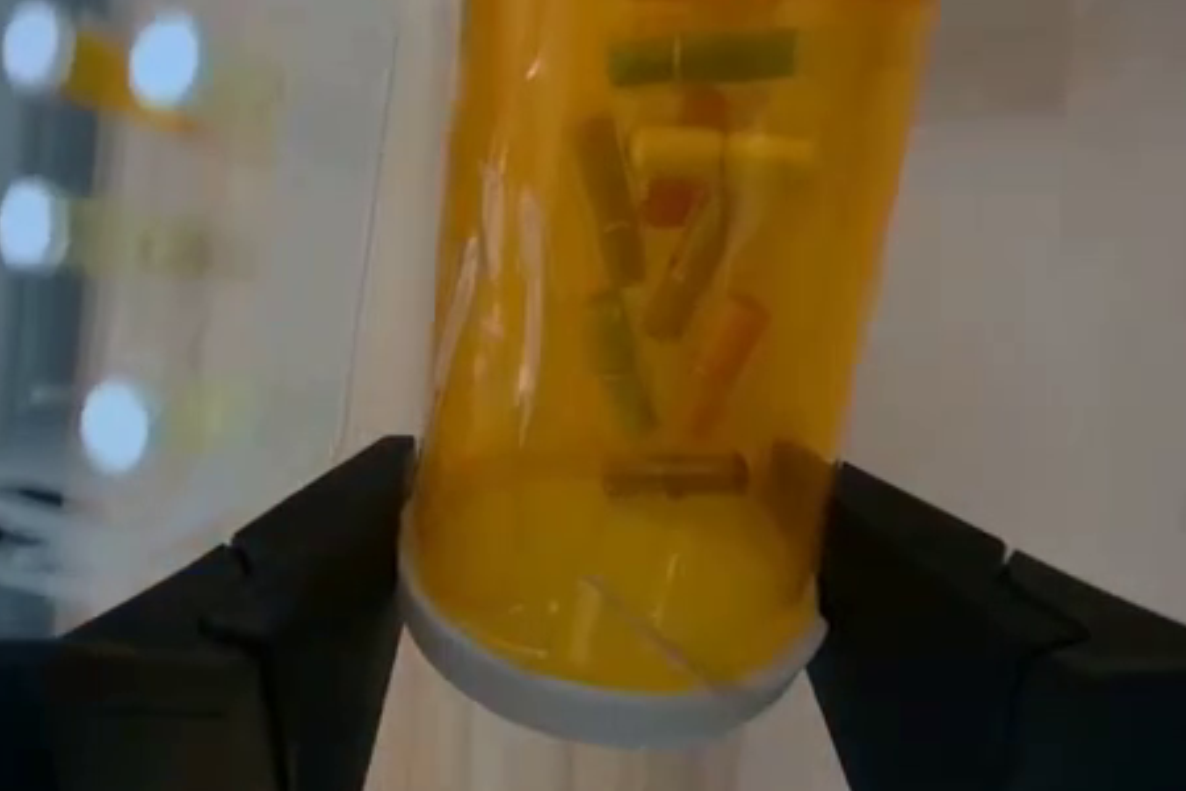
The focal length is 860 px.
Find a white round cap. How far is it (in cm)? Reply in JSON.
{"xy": [164, 59], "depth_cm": 24.5}
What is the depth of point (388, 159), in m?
0.287
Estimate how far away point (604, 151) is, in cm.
6.5
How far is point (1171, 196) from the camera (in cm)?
20.1
